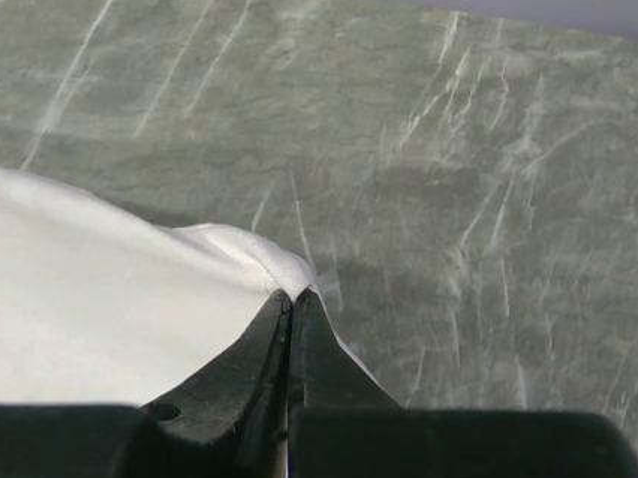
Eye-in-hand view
1. Is the spot at pixel [201, 376] at less than 200 millimetres from the camera? (Y/N)
Y
2. How far away does the spot at pixel [532, 176] sit from the point where this was shot? (Unit: mm) A rough figure will do. Just the number.
278
3. Looking at this photo, what's the depth of the spot at pixel [160, 309]? (Unit: mm) A rough figure will do. Just the number.
265
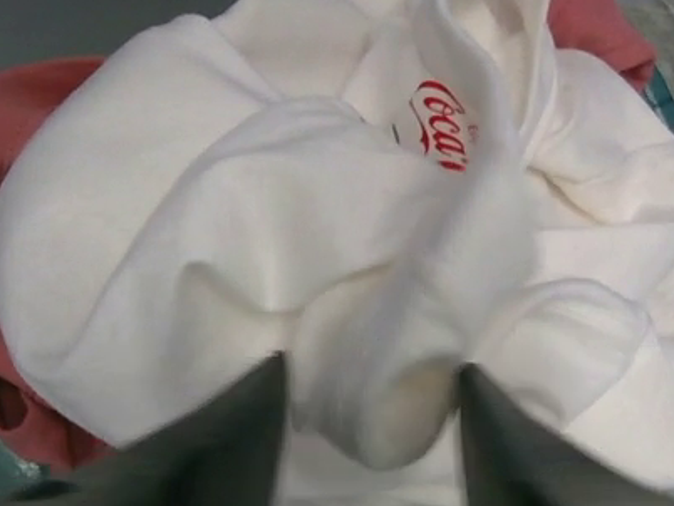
4. Is the spot at pixel [359, 325] at less than 220 millimetres from the camera? (Y/N)
Y
5. How far away does the spot at pixel [453, 285] sit from the point where this was shot? (Unit: mm) A rough figure will do. Just the number.
139
6. Looking at this photo, what's the depth of the spot at pixel [589, 431]? (Unit: mm) A rough figure will do. Just the number.
198
